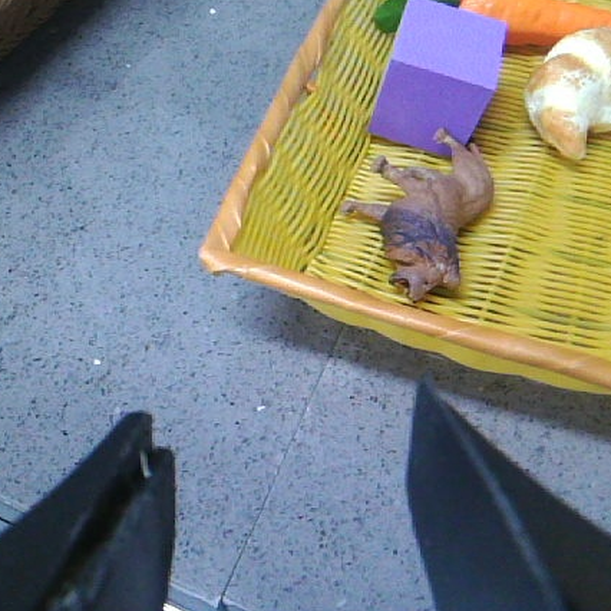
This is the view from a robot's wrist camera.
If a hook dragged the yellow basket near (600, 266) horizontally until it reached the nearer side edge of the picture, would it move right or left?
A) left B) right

B

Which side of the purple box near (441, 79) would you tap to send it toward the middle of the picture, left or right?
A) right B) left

A

